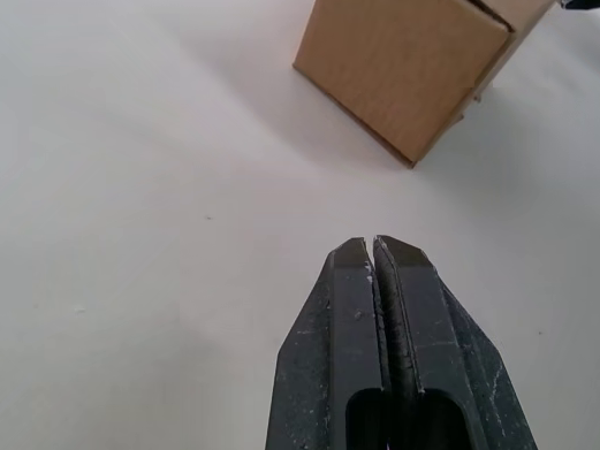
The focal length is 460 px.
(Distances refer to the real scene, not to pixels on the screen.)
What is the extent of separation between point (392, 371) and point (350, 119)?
161 mm

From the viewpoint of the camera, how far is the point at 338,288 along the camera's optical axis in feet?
0.238

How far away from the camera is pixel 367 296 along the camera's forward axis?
0.071 m

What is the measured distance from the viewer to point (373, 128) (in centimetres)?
19.9

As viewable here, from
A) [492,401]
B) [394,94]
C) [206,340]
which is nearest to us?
[492,401]

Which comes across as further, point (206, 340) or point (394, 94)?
point (394, 94)

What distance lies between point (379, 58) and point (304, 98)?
0.134 ft

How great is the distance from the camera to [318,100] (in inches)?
8.18

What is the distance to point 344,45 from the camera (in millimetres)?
185

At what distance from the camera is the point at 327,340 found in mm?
66

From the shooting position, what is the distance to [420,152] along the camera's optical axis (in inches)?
7.51

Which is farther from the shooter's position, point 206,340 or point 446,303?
point 206,340

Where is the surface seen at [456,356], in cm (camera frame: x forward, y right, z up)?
(6.0, 2.1, -1.8)

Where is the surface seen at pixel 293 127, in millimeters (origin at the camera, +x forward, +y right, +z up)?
(193, -3, 42)

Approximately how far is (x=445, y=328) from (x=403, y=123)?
0.138 meters

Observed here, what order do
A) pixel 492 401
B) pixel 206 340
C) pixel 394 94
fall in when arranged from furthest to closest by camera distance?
pixel 394 94 > pixel 206 340 > pixel 492 401

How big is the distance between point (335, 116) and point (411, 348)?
15.9 cm

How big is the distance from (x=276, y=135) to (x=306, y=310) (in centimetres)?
12.5

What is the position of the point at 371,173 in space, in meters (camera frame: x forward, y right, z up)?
(0.194, 0.031, 0.022)

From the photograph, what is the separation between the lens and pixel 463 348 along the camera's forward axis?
0.063 metres

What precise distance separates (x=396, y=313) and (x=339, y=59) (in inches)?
5.86

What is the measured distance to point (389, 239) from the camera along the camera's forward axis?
8.8cm

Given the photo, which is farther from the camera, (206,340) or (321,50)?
(321,50)
